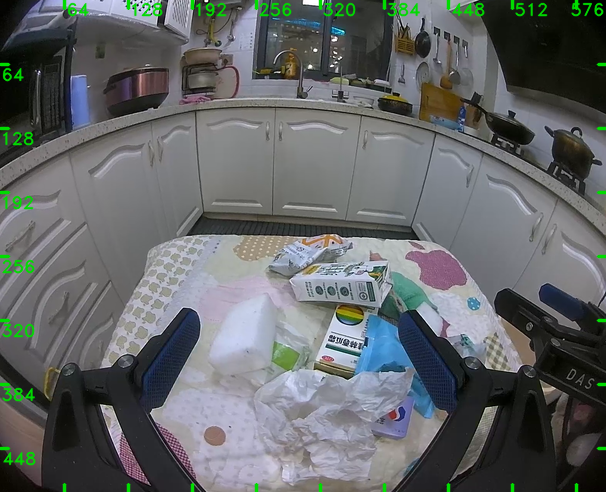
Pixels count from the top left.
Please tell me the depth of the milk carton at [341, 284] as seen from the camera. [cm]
25.5 cm.
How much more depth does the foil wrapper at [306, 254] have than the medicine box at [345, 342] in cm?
11.0 cm.
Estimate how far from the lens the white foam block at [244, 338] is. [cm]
19.8 cm.
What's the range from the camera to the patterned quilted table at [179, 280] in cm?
32.7 cm.
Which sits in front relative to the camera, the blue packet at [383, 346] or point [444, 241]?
The blue packet at [383, 346].
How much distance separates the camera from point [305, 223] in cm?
149.1 cm.
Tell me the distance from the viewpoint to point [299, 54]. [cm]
140.4 cm.
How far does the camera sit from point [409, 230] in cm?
150.1 cm.
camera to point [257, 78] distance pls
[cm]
143.3 cm.
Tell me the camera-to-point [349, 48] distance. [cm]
137.0 cm.
